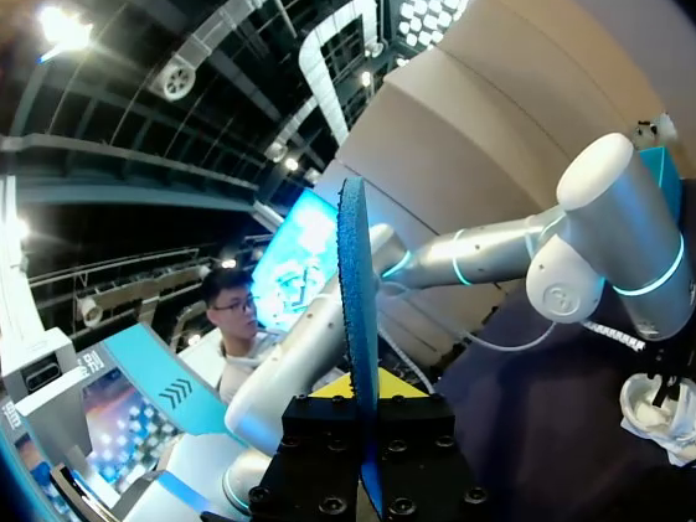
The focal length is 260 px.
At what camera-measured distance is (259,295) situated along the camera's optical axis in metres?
1.856

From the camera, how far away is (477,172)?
152.1cm

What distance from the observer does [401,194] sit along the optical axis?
181.7 centimetres

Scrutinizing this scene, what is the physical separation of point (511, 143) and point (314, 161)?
756.1 centimetres

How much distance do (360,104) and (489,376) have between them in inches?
330.13

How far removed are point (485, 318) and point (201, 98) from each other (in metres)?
6.585

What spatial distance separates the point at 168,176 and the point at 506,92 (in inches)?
273.95

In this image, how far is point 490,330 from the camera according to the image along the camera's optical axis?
0.802 metres

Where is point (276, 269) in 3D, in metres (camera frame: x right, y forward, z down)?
(-0.509, 1.801, 0.058)

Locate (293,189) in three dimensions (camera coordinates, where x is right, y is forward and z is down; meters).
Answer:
(-1.867, 8.517, -2.437)

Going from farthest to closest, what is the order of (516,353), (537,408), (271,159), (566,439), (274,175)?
(274,175) → (271,159) → (516,353) → (537,408) → (566,439)

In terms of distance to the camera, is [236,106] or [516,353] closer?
[516,353]

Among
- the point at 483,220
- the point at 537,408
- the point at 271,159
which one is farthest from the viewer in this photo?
the point at 271,159

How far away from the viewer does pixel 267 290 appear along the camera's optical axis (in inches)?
72.50

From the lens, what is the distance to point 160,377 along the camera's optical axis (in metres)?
1.760

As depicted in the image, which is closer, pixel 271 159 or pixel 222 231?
pixel 271 159

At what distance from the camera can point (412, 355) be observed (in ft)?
7.036

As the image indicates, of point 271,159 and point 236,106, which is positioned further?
point 271,159

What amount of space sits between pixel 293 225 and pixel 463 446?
1.561m

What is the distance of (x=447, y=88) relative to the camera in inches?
57.52

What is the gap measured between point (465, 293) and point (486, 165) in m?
0.976

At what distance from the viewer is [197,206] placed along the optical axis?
6111mm

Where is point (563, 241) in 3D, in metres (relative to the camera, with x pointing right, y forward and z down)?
(0.229, 0.209, -0.025)
